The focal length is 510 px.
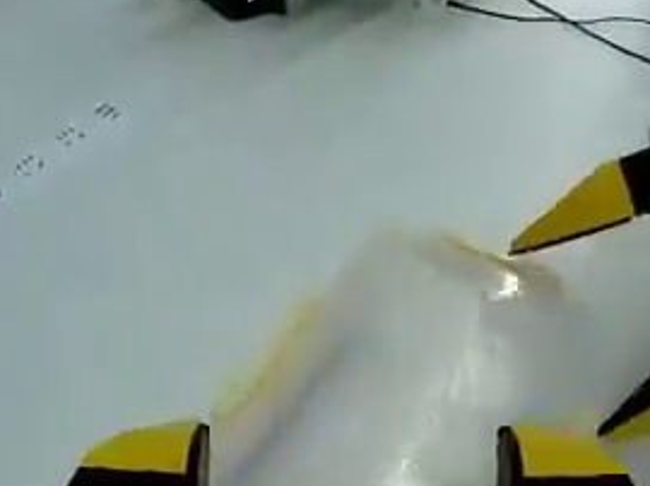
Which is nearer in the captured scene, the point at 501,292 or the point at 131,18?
the point at 501,292

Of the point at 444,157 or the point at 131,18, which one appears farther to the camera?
the point at 131,18

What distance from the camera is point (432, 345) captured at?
0.842 feet

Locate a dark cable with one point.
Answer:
(583, 30)

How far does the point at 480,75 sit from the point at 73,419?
450mm

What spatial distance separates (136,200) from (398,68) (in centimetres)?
27.9

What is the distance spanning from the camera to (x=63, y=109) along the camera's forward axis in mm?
393

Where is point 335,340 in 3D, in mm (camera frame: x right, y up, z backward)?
(5, -50, -257)

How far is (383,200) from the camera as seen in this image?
1.088 feet

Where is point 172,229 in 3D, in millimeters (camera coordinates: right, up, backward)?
(-94, 7, -304)

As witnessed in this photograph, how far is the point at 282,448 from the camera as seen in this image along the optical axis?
215mm

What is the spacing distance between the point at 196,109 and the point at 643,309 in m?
0.363

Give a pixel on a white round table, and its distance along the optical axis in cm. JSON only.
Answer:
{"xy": [75, 227], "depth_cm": 29.9}

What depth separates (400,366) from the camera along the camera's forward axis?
0.247m

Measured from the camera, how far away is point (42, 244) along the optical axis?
0.287 metres

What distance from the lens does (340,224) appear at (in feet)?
1.032

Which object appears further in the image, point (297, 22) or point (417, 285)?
point (297, 22)

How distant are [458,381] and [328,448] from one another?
0.073 meters

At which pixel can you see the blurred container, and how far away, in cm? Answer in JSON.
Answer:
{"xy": [376, 475], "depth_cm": 20.8}

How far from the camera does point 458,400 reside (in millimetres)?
234
